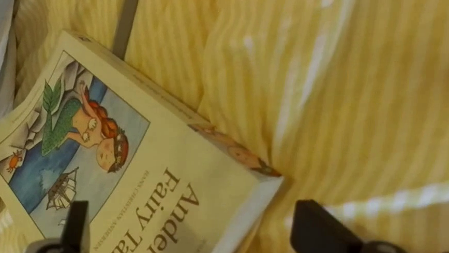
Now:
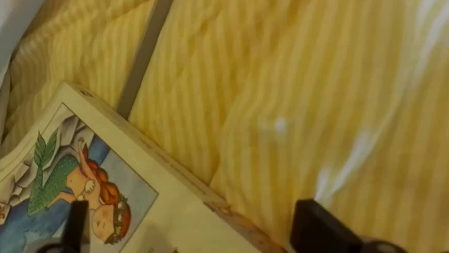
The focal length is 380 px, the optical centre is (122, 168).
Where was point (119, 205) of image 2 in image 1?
[118, 137]
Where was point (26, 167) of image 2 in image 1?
[37, 114]
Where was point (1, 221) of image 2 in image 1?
[20, 163]
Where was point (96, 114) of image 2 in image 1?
[94, 57]
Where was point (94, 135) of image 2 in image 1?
[93, 77]
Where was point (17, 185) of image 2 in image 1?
[31, 131]
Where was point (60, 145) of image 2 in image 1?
[65, 90]
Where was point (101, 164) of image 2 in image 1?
[100, 103]
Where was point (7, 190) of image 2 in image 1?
[22, 136]
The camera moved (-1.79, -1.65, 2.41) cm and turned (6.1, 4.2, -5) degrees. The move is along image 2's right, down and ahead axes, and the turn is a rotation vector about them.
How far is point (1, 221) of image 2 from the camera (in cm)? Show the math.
In image 1: (20, 163)
Lens distortion: small
Corrected for the turn = (20, 163) rotated by (-6.1, -4.2, 5) degrees = (-12, 194)
Shift in y = 194 - 221 = -27 px
Pixels from centre = 194 - 168 = 26 px
Depth = (focal length × move down - pixels from centre × move ahead) / shift = (380 × (-1.65) - 26 × 2.41) / (-27) = (-627 - 62.66) / (-27) = -689.66 / (-27) = 25.5 cm
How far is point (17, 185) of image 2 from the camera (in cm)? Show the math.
In image 1: (31, 131)
Lens distortion: small
Corrected for the turn = (31, 131) rotated by (-6.1, -4.2, 5) degrees = (3, 162)
Shift in y = 162 - 185 = -23 px
Pixels from centre = 162 - 168 = -6 px
Depth = (focal length × move down - pixels from centre × move ahead) / shift = (380 × (-1.65) - (-6) × 2.41) / (-23) = (-627 - (-14.46)) / (-23) = -612.54 / (-23) = 26.6 cm
